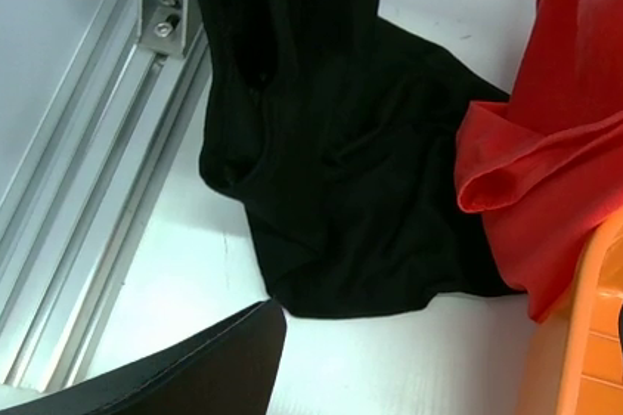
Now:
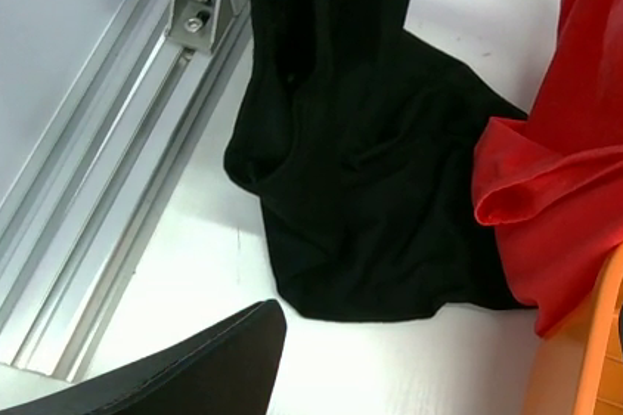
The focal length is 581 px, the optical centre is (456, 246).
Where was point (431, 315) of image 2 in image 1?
[424, 306]
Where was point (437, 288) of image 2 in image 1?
[428, 279]
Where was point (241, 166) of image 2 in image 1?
[217, 170]
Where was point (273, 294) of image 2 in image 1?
[264, 295]
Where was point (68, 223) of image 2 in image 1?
[52, 239]
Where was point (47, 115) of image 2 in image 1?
[28, 131]
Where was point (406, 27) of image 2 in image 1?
[382, 15]
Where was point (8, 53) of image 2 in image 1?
out of view
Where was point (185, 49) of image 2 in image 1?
[157, 55]
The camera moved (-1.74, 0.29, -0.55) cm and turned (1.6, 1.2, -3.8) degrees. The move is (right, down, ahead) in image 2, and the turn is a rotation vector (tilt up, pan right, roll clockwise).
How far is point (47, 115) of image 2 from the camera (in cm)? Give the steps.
Match in image 1: (28, 131)
Lens distortion: too large to triangulate
Depth by eye ≈ 43.1 cm
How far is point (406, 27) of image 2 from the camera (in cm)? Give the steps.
Match in image 1: (382, 15)
Lens distortion: small
Without the rotation = (382, 15) rotated by (-1.6, -1.2, 3.8) degrees = (385, 28)
Parallax in x = 385 - 406 = -21 px
Pixels from centre = 385 - 456 = -71 px
Depth = (focal length × move right - pixels from centre × move ahead) / parallax = (581 × (-1.74) - (-71) × (-0.55)) / (-21) = (-1010.94 - 39.05) / (-21) = -1049.99 / (-21) = 50.0 cm
